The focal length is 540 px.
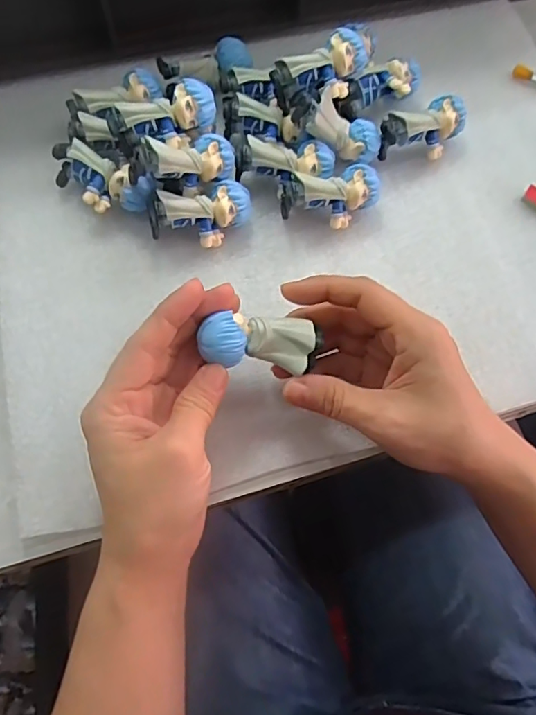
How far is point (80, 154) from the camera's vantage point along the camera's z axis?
324 millimetres

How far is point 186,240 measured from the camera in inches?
13.33

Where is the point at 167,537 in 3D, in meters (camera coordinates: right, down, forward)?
(-0.043, 0.078, 0.231)

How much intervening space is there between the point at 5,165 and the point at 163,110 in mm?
118

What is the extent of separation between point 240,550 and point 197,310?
0.255 meters

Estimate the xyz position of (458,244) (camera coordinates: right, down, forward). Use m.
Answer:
(0.123, -0.073, 0.347)

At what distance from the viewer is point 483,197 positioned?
360mm

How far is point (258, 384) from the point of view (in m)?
0.308

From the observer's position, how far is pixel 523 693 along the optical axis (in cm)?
40.2

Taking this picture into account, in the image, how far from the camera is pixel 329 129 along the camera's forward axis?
1.093ft

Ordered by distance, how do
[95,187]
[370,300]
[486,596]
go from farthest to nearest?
[486,596] → [95,187] → [370,300]

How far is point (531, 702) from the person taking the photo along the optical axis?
1.315 feet

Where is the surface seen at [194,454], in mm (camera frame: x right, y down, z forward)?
(-32, 43, 237)

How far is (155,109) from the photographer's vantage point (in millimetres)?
312

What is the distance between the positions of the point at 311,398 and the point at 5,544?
174 mm

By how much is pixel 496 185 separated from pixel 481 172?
0.014m

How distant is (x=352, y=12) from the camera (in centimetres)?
41.6

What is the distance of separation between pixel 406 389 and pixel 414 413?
13 millimetres

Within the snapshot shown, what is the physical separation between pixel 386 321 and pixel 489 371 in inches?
3.85

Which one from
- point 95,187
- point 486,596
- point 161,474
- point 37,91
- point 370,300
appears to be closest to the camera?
point 161,474

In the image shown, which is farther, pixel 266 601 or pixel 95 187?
pixel 266 601

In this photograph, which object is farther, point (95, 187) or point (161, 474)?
point (95, 187)

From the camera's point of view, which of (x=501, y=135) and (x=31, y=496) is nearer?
(x=31, y=496)
